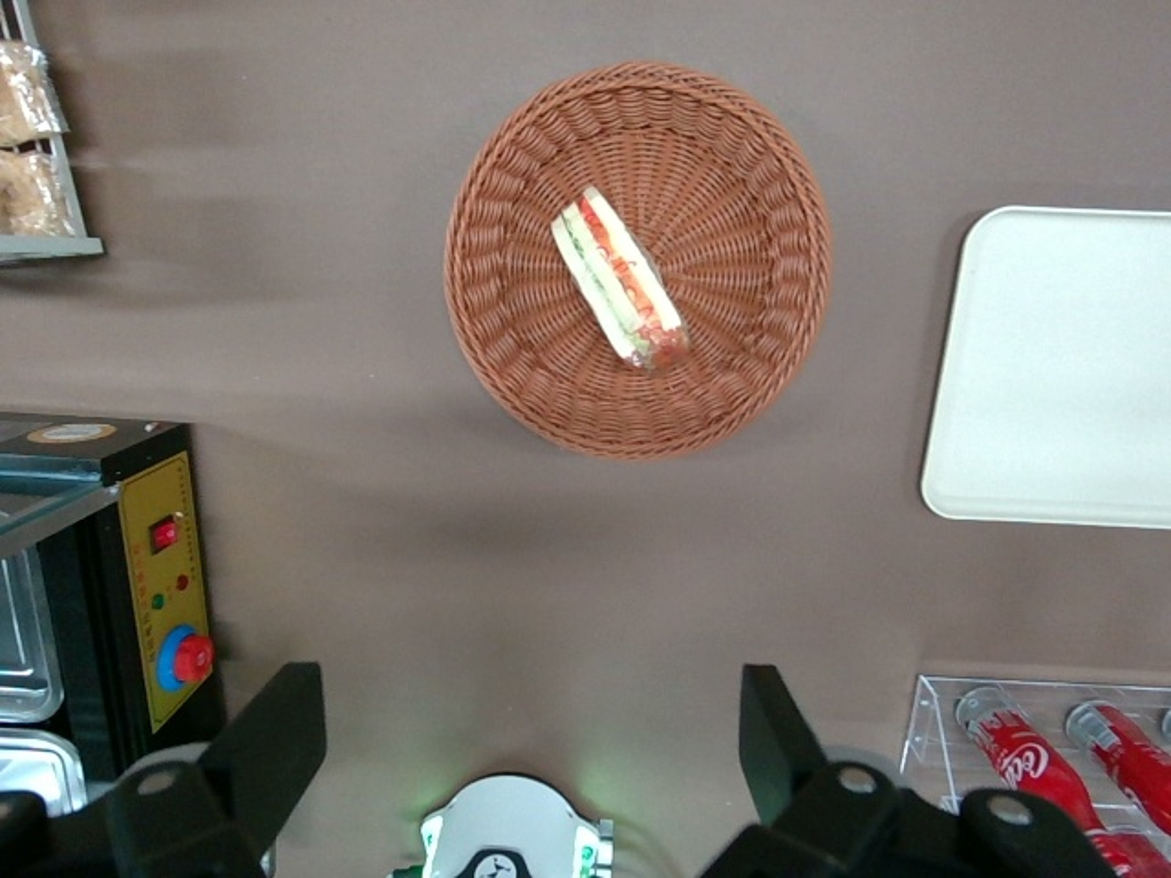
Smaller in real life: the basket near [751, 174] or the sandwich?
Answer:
sandwich
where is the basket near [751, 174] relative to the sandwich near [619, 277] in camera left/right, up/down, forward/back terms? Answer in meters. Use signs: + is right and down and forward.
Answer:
(0.104, -0.091, 0.048)
